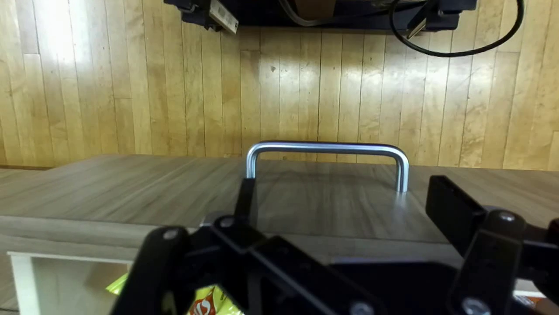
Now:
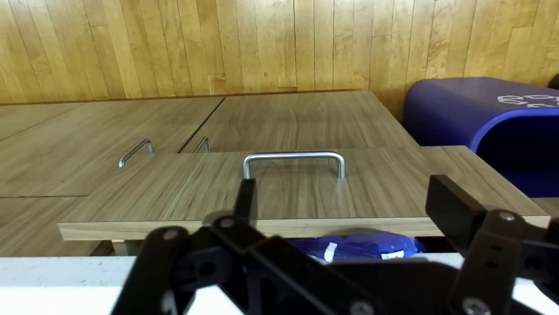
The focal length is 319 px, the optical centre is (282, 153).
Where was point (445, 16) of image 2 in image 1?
[478, 114]
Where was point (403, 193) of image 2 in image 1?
out of view
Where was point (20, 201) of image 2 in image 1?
out of view
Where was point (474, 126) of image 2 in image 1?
hidden
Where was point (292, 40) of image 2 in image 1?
[315, 126]
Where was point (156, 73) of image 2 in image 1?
[171, 148]
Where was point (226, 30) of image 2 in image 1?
[247, 111]
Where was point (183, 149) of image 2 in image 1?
hidden
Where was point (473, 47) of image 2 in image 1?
[511, 148]
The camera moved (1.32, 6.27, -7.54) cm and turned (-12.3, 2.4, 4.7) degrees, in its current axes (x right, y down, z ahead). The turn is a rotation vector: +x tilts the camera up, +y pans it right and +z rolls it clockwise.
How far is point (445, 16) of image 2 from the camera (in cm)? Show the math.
Same point in image 1: (478, 114)
Lens distortion: small
With the camera's turn undone = (478, 114) rotated by (12.3, -2.4, -4.7) degrees = (464, 27)
Shift in x = 464 − 445 = 19 px
Pixels from centre = 464 − 282 = 182 px
Depth = (focal length × move right − pixels from centre × move ahead) / shift = (319 × 1.32 − 182 × (-7.54)) / 19 = (421.08 − (-1372.28)) / 19 = 1793.36 / 19 = 94.4 cm
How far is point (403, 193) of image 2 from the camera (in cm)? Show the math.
Same point in image 1: out of view, so can't triangulate
Depth by eye ≈ 30.9 cm
